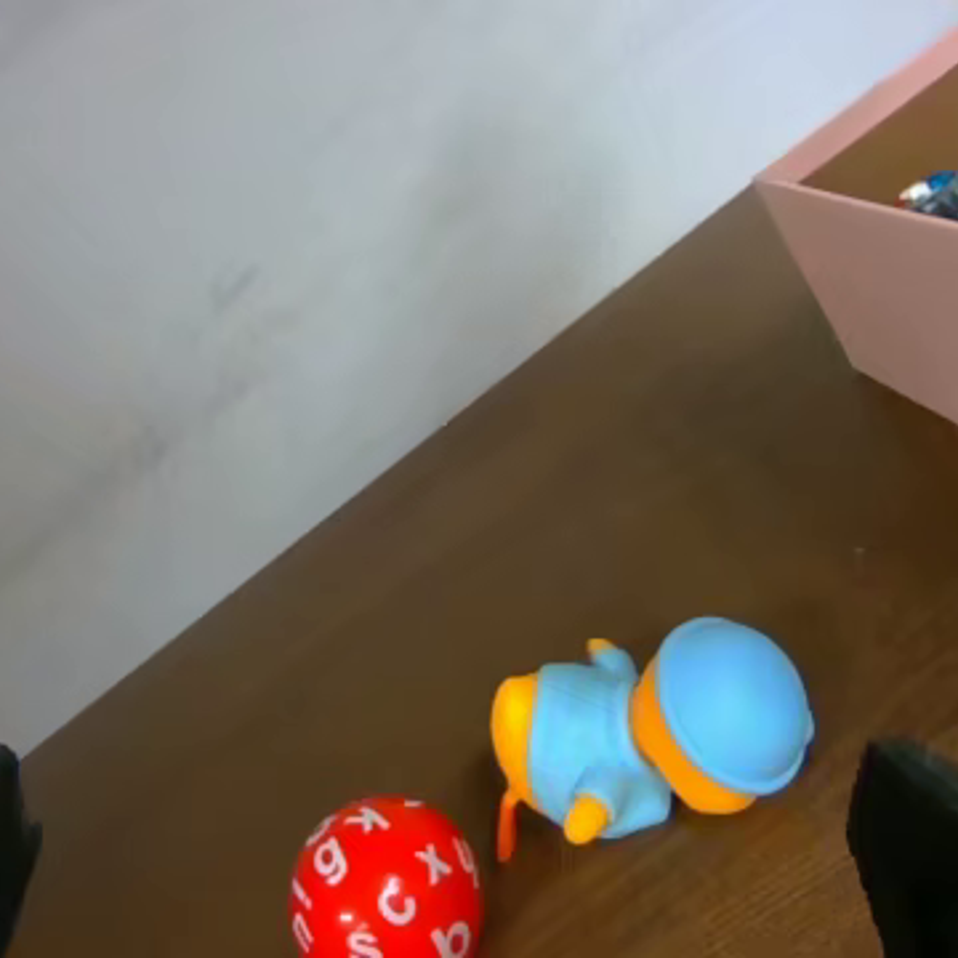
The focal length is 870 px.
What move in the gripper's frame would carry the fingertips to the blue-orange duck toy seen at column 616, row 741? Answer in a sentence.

Using the gripper's own axes, the move from the fingertips to the blue-orange duck toy seen at column 616, row 741 is 5.3 cm right, 12.3 cm down and 14.0 cm forward.

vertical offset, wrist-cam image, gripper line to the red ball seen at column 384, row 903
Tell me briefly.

Roughly 15.7 cm down.

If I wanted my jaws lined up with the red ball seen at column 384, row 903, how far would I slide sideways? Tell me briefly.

1.9 cm left.

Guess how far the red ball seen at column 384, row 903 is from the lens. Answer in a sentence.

The red ball seen at column 384, row 903 sits about 26.0 cm away.

